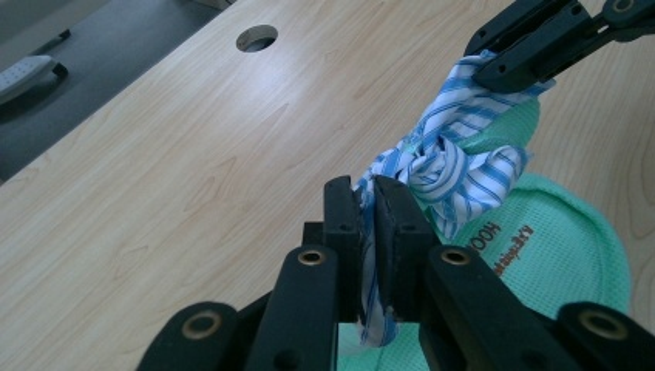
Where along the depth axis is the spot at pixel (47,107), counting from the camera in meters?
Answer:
roughly 1.286 m
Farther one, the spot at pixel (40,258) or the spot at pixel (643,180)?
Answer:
the spot at pixel (40,258)
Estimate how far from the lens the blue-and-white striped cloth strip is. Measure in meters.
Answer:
roughly 0.112 m
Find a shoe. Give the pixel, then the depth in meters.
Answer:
not in view
